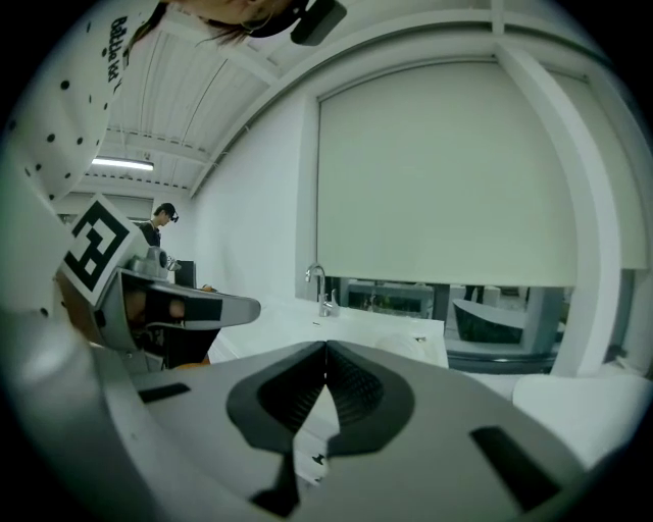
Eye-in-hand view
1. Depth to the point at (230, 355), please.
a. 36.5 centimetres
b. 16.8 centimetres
a
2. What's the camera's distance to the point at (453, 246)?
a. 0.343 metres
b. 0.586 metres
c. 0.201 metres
b
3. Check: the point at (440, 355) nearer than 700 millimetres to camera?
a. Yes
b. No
a
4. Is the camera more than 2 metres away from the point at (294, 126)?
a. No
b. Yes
a
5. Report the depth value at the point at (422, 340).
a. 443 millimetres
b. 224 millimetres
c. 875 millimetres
a
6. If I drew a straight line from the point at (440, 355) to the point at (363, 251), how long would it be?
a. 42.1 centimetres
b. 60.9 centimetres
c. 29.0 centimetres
b
